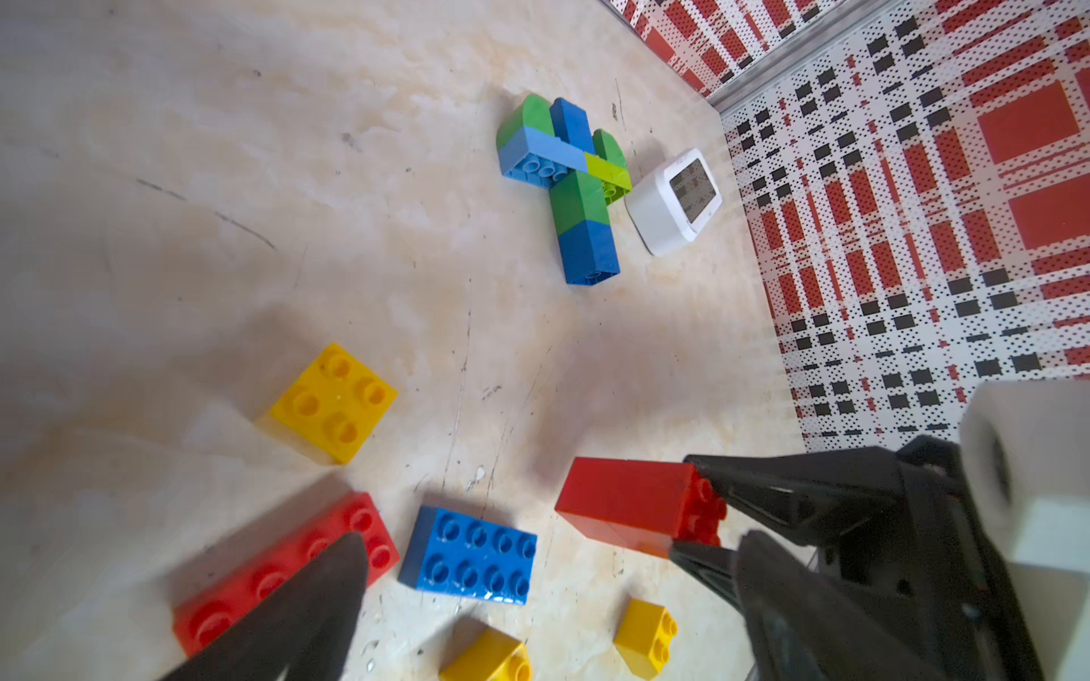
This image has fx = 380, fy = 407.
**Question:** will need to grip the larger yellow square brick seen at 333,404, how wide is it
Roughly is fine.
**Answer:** Approx. 3 centimeters.

